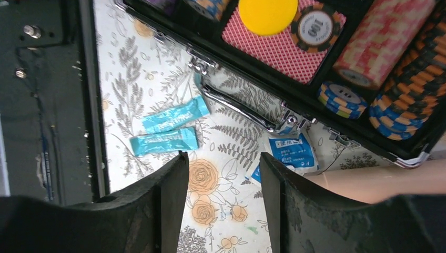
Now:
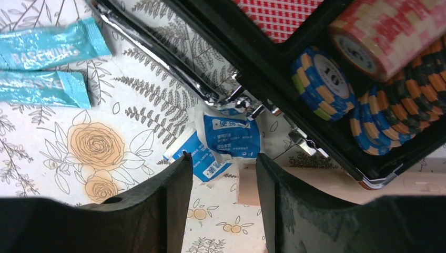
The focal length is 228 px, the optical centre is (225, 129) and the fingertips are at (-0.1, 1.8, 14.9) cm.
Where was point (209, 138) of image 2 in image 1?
[275, 154]
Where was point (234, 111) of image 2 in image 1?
[287, 128]
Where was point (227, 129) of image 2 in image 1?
[286, 147]
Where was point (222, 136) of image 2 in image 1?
[283, 151]
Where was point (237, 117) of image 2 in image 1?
[291, 136]
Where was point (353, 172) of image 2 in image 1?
[388, 155]
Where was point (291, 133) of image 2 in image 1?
[330, 136]
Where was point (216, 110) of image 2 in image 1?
[276, 134]
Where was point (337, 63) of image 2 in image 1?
[349, 87]
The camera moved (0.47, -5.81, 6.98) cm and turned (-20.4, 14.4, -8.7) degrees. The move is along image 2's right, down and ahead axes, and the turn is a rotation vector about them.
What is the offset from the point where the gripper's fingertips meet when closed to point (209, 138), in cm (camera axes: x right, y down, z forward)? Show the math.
Match in image 1: (275, 154)
Lens distortion: small
With the camera's turn undone = (275, 154) rotated by (20.4, -14.4, 8.7) degrees = (219, 75)
Parallax in y = 75 − 138 = -63 px
Pixels from centre = 75 − 129 = -54 px
Depth = (focal length × move down − pixels from centre × move ahead) ÷ parallax = (228 × (-5.81) − (-54) × 6.98) ÷ (-63) = (-1324.68 − (-376.92)) ÷ (-63) = -947.76 ÷ (-63) = 15.0 cm
Right of the camera = (x − centre x) × depth ÷ focal length = (209 − 225) × 15.0 ÷ 228 = -1.1 cm
Down from the camera = (y − centre y) × depth ÷ focal length = (138 − 129) × 15.0 ÷ 228 = 0.6 cm
From the fingertips = (right, down, depth) − fingertips = (-1.1, 0.6, 15.0) − (-0.1, 1.8, 14.9) = (-1.0, -1.2, 0.1) cm
Would the fingertips close on that exact spot? maybe
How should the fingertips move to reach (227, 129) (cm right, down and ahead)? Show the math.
Match in image 1: (286, 147)
Lens distortion: small
With the camera's turn undone = (286, 147) rotated by (20.4, -14.4, 8.7) degrees = (231, 70)
Parallax in y = 70 − 129 = -59 px
Pixels from centre = 70 − 129 = -59 px
Depth = (focal length × move down − pixels from centre × move ahead) ÷ parallax = (228 × (-5.81) − (-59) × 6.98) ÷ (-59) = (-1324.68 − (-411.82)) ÷ (-59) = -912.86 ÷ (-59) = 15.5 cm
Right of the camera = (x − centre x) × depth ÷ focal length = (227 − 225) × 15.5 ÷ 228 = 0.1 cm
Down from the camera = (y − centre y) × depth ÷ focal length = (129 − 129) × 15.5 ÷ 228 = 0.0 cm
From the fingertips = (right, down, depth) − fingertips = (0.1, 0.0, 15.5) − (-0.1, 1.8, 14.9) = (0.2, -1.8, 0.6) cm
Would the fingertips close on that exact spot? no
